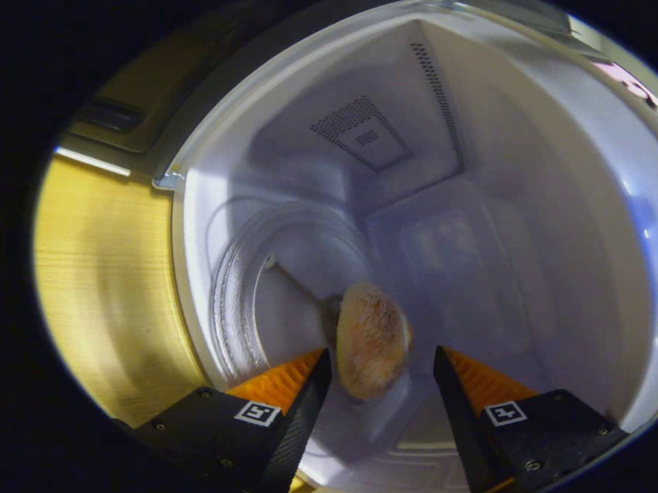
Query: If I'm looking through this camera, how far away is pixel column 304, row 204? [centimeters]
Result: Looks like 22.9 centimeters.
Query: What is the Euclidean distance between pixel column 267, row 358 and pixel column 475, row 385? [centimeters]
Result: Just about 12.8 centimeters.
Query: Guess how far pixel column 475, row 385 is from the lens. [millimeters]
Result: That's 79 millimeters.
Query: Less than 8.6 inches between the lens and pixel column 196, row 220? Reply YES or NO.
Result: YES
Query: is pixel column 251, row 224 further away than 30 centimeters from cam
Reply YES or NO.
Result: NO
